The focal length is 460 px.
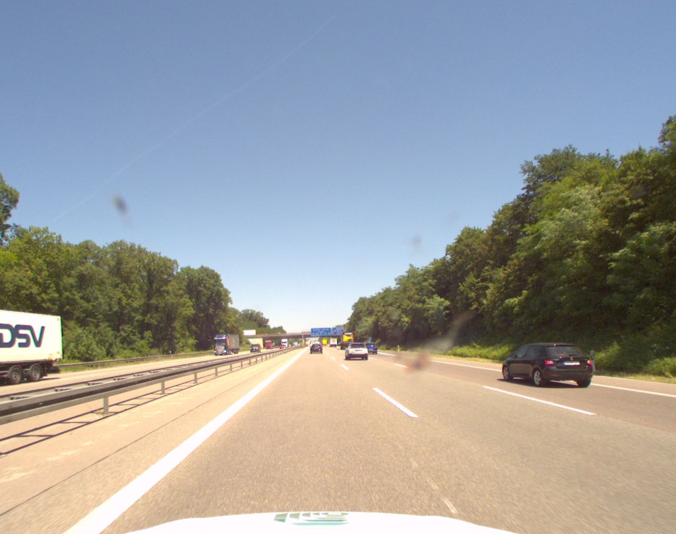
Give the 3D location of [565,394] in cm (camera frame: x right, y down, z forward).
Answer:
(633, 355, 1288)

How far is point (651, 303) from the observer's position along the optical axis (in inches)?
988

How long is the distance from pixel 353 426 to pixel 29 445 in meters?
5.29

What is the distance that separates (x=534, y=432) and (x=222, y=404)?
23.3ft

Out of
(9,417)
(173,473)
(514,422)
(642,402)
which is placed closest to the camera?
(173,473)

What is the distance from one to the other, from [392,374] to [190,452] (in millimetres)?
16063

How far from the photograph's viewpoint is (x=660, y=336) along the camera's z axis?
75.9ft

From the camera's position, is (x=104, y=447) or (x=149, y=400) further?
(x=149, y=400)

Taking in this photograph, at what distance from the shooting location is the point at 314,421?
845cm

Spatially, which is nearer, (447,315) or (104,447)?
(104,447)

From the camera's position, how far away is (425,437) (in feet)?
23.3

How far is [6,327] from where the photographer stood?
22867mm

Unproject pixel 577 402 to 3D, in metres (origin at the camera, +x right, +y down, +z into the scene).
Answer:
(5.78, 3.27, 11.17)

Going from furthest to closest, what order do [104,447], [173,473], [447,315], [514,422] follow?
[447,315]
[514,422]
[104,447]
[173,473]

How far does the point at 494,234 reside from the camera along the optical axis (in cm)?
5411

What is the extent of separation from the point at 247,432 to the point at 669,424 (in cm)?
743

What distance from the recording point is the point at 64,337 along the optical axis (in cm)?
2840

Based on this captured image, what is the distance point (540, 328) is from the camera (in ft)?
119

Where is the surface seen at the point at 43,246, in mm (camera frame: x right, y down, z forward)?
(-47426, -3269, 71741)

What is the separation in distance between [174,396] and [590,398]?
446 inches

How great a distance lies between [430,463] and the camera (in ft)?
18.1

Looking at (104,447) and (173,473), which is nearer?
(173,473)

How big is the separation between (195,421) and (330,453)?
3732mm
